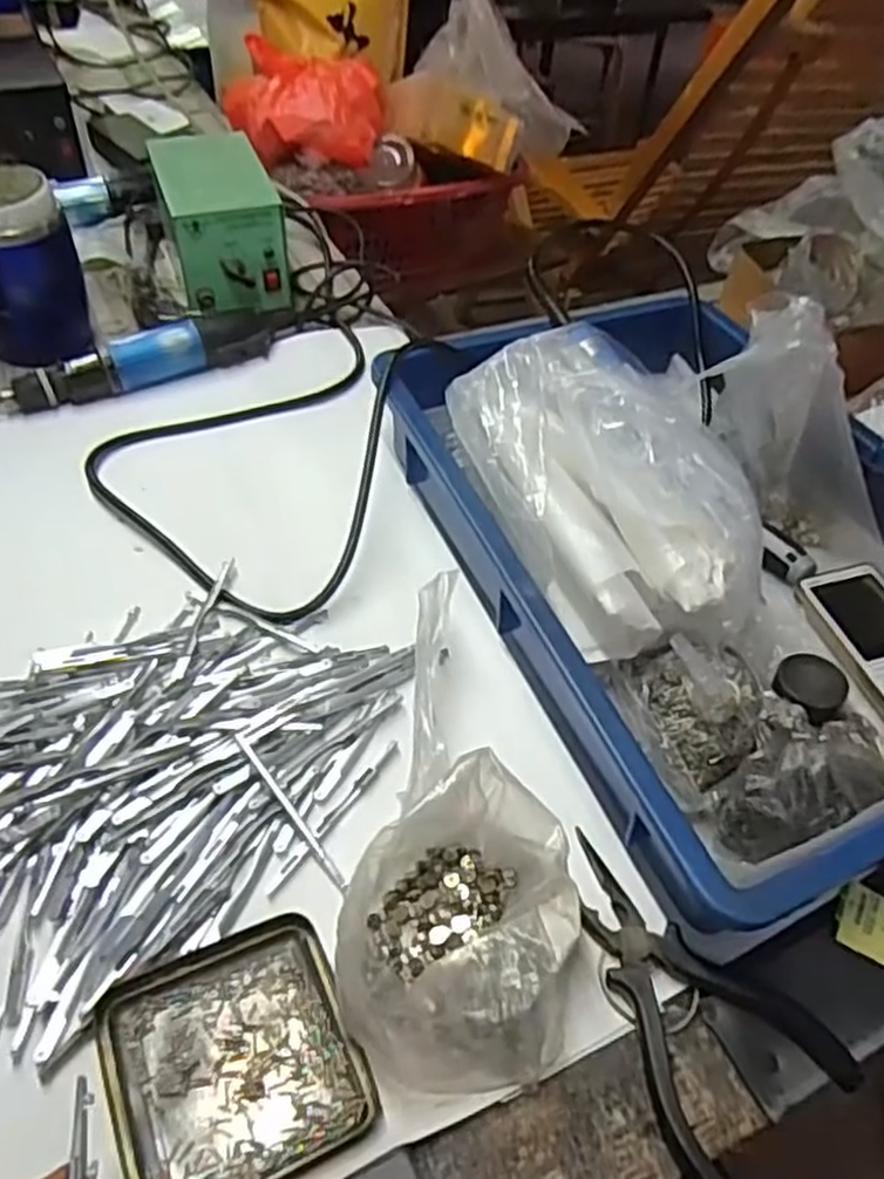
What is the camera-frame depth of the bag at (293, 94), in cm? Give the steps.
Edge pixels: (223, 102), (383, 102)
True size parallel to the image plane ~ 17.5 cm
Size in the image = 383 - 223 = 160 px
Focal length ~ 840 px
Distance from the camera = focal length * true size / size in the image = 840 * 17.5 / 160 = 91.9 cm
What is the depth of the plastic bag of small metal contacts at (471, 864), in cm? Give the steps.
Edge pixels: (455, 572), (372, 1064)
True size parallel to the image plane ~ 24.0 cm
Size in the image = sqrt((455 - 372)**2 + (1064 - 572)**2) = 499 px
Distance from the camera = focal length * true size / size in the image = 840 * 24.0 / 499 = 40.4 cm
